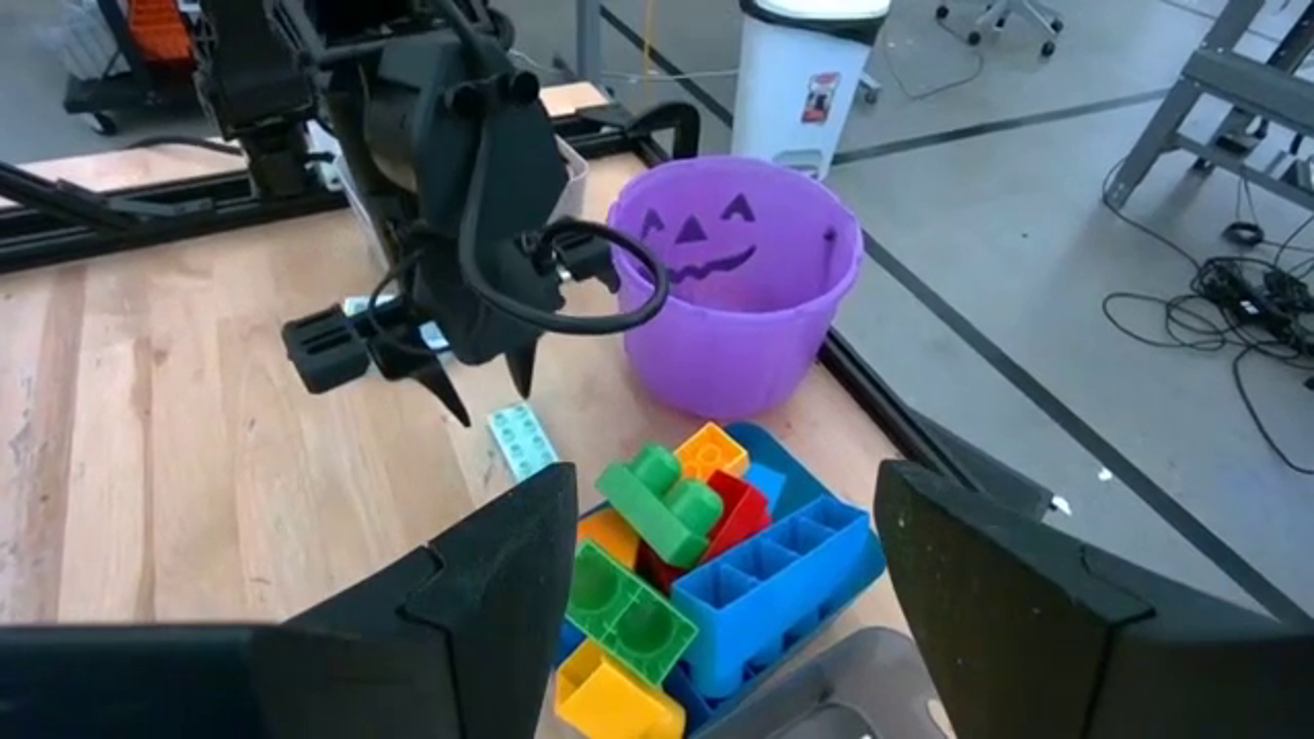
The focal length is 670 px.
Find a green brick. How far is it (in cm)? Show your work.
Position in the image: (619, 608)
Endpoints: (600, 641), (645, 583)
Size in the image = √((645 − 600)² + (641 − 583)²) = 73 px
True size ≈ 3.1 cm
Depth = focal length × true size / size in the image = 670 × 3.1 / 73 = 28.5 cm
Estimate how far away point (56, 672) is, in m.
0.035
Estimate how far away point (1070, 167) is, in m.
2.733
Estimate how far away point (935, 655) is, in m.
0.087
